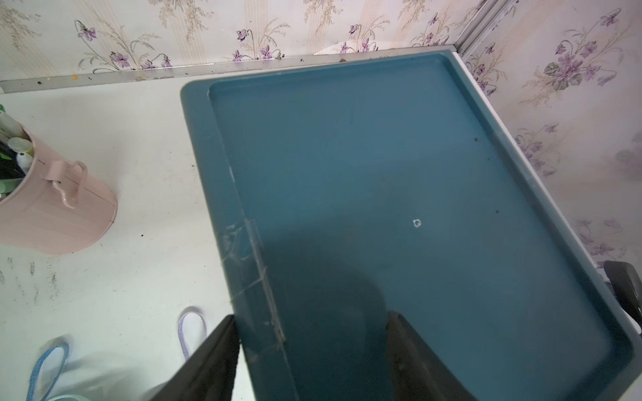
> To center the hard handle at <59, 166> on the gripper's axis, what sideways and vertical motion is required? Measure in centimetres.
Go 23.4 cm to the left and 2.0 cm up.
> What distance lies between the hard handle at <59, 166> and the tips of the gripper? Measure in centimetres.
My estimate: 26.9 cm.
